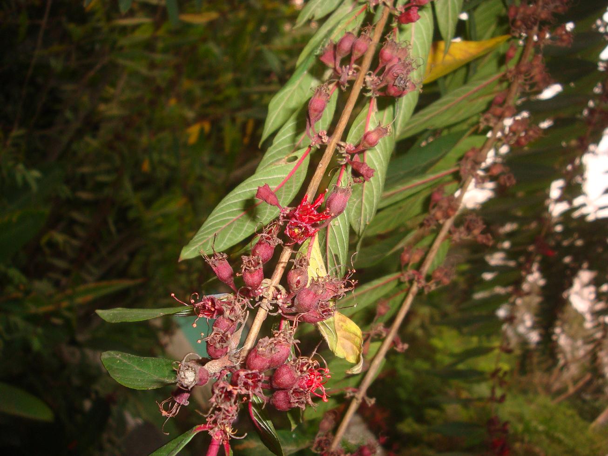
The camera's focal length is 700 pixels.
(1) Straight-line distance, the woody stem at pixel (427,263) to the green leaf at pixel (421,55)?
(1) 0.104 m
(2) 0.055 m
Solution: 1
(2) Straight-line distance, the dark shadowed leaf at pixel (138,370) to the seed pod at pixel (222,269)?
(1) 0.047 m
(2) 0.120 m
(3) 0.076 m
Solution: 1
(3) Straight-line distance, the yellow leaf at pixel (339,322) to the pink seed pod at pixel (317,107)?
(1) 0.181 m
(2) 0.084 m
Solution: 2
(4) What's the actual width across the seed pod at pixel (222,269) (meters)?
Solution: 0.006 m
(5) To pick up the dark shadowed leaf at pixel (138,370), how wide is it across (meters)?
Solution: 0.012 m
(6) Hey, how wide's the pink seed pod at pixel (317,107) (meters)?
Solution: 0.007 m
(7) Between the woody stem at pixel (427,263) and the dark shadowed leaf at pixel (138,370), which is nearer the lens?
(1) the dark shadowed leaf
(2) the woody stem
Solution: 1
